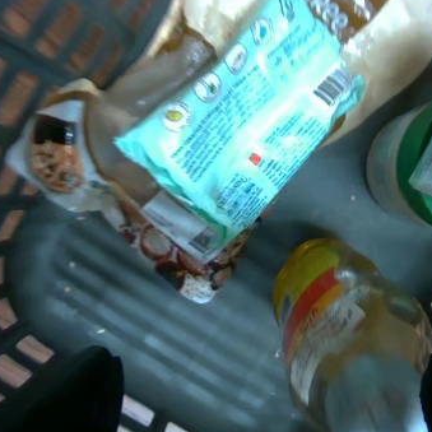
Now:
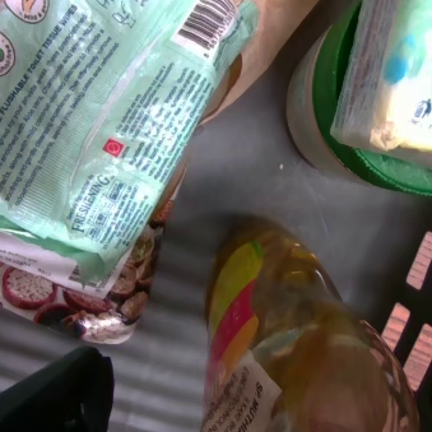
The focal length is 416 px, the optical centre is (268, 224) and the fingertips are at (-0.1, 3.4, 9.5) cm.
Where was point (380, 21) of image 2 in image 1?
out of view
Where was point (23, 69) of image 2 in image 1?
[220, 99]
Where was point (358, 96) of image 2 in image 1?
out of view
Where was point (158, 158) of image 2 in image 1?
[280, 172]
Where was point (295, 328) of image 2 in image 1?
[368, 287]
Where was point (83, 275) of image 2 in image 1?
[207, 241]
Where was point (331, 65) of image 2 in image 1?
[417, 138]
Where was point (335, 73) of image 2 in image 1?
[420, 144]
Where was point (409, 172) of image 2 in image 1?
out of view
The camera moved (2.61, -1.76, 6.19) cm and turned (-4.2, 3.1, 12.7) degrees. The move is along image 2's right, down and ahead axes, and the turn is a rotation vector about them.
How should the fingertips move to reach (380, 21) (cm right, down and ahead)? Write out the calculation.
Same point in image 1: out of view, so can't triangulate
Estimated depth: about 9.4 cm
Right of the camera = (x - centre x) * depth / focal length = (380 - 268) * 9.4 / 416 = 2.5 cm
Down from the camera = (y - centre y) * depth / focal length = (21 - 224) * 9.4 / 416 = -4.6 cm
Offset = (right, down, depth) - fingertips = (2.5, -4.6, 9.4) - (-0.1, 3.4, 9.5) = (2.6, -8.0, -0.1) cm
Between the fingers? no
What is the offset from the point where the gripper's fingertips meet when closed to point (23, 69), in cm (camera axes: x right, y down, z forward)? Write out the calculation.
Same point in image 1: (220, 99)
Lens distortion: small
Without the rotation = (220, 99) rotated by (4.2, -3.1, -12.7) degrees = (165, 81)
Shift in x = 165 - 23 = 142 px
Pixels from centre = 165 - 268 = -103 px
Depth = (focal length * move right - pixels from centre * move ahead) / shift = (416 * 2.61 - (-103) * 6.19) / 142 = (1085.76 - (-637.57)) / 142 = 1723.33 / 142 = 12.1 cm
Right of the camera = (x - centre x) * depth / focal length = (23 - 268) * 12.1 / 416 = -7.1 cm
Down from the camera = (y - centre y) * depth / focal length = (69 - 224) * 12.1 / 416 = -4.5 cm
Offset = (right, down, depth) - fingertips = (-7.1, -4.5, 12.1) - (-0.1, 3.4, 9.5) = (-7.0, -7.9, 2.6) cm
Between the fingers? no
